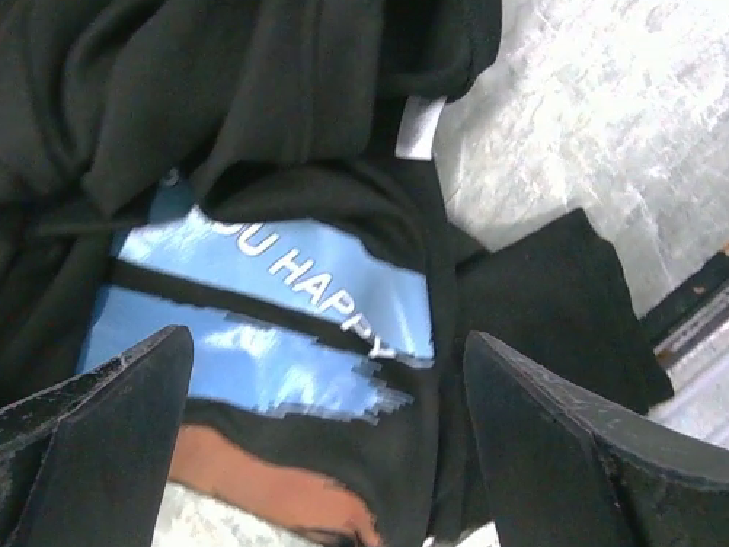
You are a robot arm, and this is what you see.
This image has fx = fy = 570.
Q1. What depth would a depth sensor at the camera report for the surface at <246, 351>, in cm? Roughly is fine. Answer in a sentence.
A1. The range from the camera to the surface at <246, 351> is 22 cm.

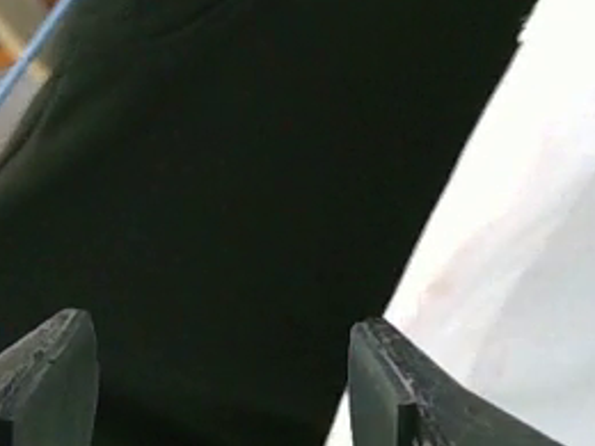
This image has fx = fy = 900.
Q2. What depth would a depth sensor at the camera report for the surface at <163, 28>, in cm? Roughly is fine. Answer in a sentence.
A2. The range from the camera to the surface at <163, 28> is 21 cm.

